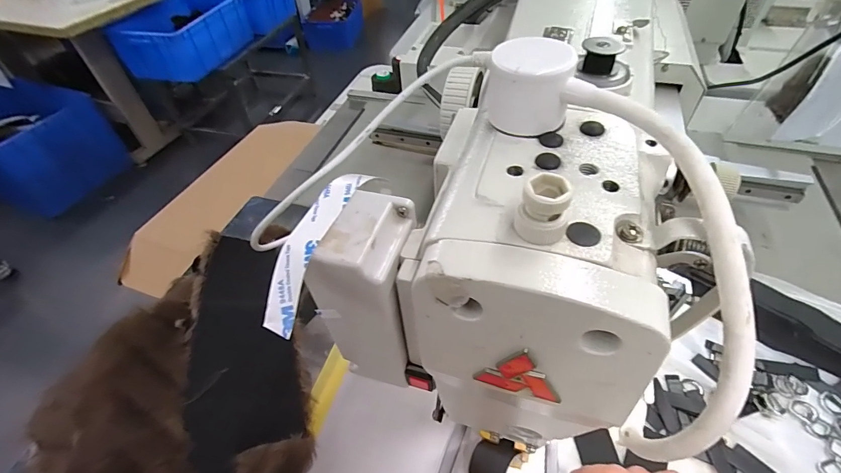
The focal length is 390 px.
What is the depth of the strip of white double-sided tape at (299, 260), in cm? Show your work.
Edges: (354, 174), (265, 328)
Physical size ≈ 8.4 cm
Size in pixels = √((354 − 265)² + (328 − 174)²) = 178 px
Depth = focal length × physical size / size in pixels = 390 × 8.4 / 178 = 18.4 cm
